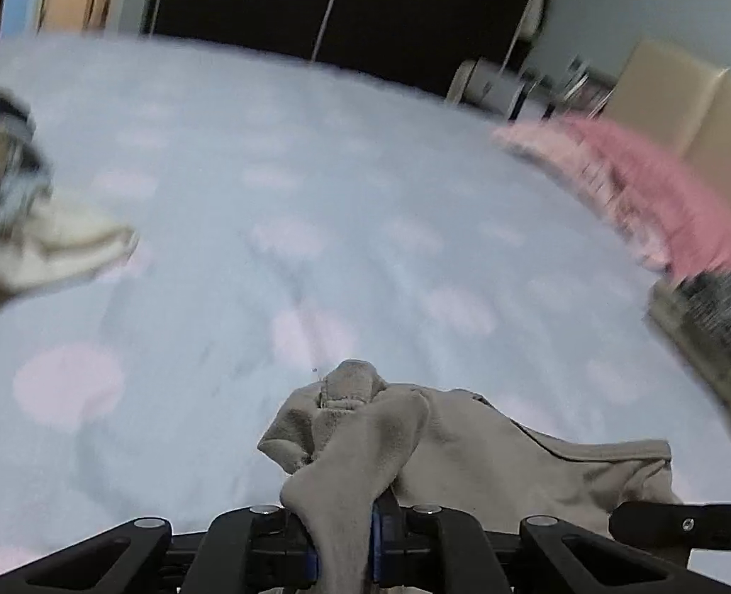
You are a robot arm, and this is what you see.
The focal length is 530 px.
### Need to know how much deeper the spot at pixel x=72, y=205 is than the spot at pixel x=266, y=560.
Approximately 12.4 in.

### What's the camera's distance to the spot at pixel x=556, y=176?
Approximately 49.4 in.

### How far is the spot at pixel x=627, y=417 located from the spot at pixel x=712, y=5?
Approximately 70.2 in.

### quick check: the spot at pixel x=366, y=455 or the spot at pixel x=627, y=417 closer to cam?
The spot at pixel x=366, y=455.

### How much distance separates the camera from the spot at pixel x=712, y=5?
Approximately 53.9 in.

